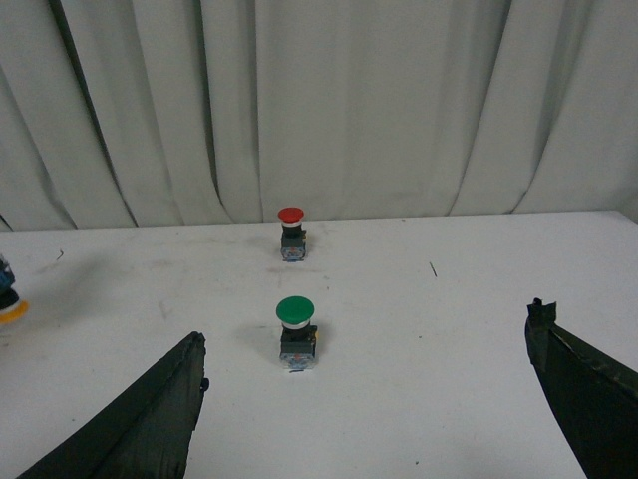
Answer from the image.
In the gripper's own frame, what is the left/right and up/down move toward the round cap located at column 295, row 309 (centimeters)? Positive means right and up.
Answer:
-3.3, -18.7
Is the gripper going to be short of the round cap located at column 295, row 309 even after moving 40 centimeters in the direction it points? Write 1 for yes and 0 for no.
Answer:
0
